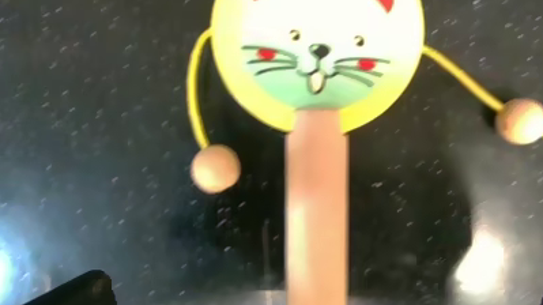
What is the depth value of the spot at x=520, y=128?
10.7 cm
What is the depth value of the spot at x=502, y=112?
11.0 cm
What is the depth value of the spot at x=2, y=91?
12.4 cm
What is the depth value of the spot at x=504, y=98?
11.3 cm
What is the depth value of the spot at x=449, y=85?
11.4 cm
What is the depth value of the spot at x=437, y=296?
12.0 cm
